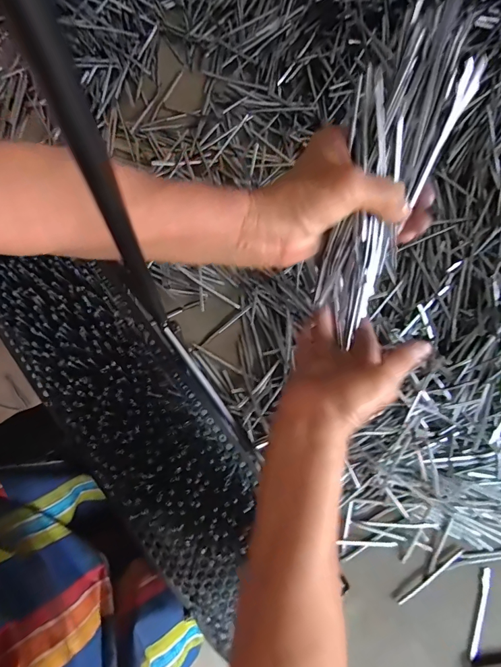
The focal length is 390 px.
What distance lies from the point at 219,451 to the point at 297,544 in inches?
4.88

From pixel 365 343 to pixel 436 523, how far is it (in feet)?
0.906

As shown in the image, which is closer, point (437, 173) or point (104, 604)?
point (104, 604)

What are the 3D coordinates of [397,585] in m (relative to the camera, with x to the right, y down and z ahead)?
(0.176, 0.304, 0.475)

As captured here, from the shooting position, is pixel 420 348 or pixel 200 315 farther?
pixel 200 315

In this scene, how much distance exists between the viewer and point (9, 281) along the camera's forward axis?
0.388m

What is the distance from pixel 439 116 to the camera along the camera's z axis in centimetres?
27.5

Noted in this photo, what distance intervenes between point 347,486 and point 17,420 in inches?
17.39

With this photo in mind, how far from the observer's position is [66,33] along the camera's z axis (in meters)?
0.564

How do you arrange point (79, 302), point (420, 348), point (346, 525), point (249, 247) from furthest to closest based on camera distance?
point (346, 525) > point (79, 302) > point (420, 348) > point (249, 247)

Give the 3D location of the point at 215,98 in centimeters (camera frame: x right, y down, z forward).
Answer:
(-5.6, -35.9, 59.7)

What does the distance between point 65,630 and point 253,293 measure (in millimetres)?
414

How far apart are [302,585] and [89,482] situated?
34.2 cm

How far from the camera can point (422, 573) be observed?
1.567 feet

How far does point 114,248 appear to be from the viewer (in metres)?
0.272

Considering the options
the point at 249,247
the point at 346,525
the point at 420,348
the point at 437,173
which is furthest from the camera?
the point at 437,173

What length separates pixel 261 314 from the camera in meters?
0.525

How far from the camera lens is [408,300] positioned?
51.3cm

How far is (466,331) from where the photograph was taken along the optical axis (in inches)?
20.14

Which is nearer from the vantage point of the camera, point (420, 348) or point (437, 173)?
point (420, 348)

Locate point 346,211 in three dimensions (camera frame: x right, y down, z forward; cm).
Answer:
(6.4, -8.3, 27.0)

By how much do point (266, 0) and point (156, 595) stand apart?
84.6cm

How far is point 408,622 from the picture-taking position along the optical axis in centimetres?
45.6
